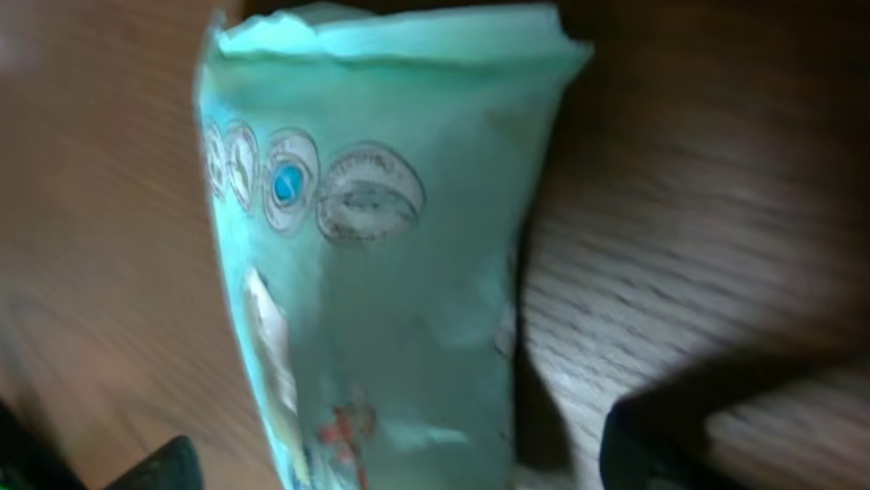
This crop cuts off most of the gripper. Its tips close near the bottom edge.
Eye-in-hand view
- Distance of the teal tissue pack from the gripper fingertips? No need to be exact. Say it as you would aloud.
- Six centimetres
